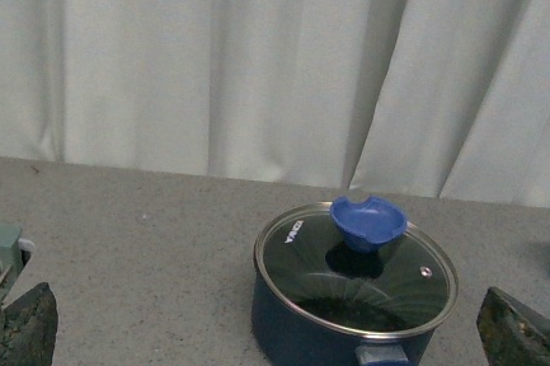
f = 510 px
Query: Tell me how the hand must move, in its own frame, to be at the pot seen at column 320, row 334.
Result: Move 68 mm right, 202 mm down and 202 mm forward.
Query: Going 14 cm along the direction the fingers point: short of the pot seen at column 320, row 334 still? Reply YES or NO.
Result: YES.
